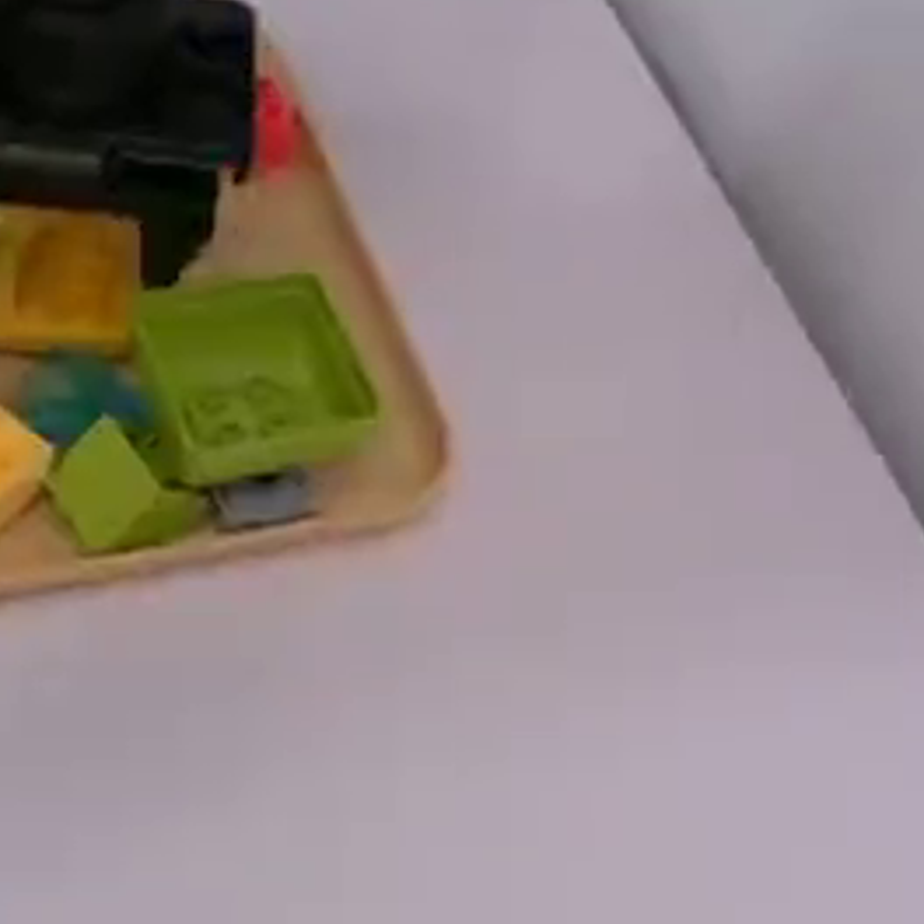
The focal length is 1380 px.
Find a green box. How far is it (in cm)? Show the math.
Location: (253, 372)
Opposite edges: (151, 394), (353, 353)
Apparent size = sqrt((353 - 151)**2 + (394 - 353)**2) = 206 px
Real size ~ 6.6 cm
Depth = focal length * real size / apparent size = 1380 * 6.6 / 206 = 44.2 cm
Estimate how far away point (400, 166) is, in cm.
55.1
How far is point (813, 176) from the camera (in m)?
0.559
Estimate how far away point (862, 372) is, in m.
0.547
